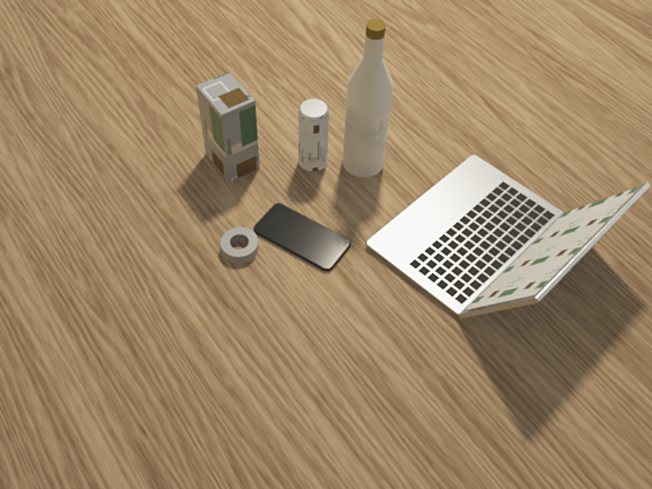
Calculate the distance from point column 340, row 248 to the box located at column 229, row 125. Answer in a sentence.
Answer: The distance from point column 340, row 248 to the box located at column 229, row 125 is 0.28m.
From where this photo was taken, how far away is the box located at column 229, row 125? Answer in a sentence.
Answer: The camera is separated from the box located at column 229, row 125 by 1.21m.
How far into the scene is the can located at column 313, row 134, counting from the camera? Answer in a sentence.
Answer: In camera coordinates, the can located at column 313, row 134 has a depth of 1.26m.
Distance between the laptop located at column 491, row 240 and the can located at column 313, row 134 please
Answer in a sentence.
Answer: The can located at column 313, row 134 lies at a distance from the laptop located at column 491, row 240 of about 0.35m.
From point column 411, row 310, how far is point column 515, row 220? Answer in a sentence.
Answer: From point column 411, row 310 to point column 515, row 220 it is 0.26m.
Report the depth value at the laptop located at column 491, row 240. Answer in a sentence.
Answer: The estimated depth of the laptop located at column 491, row 240 from the camera is 1.23m.
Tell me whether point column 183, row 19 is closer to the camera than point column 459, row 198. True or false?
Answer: false
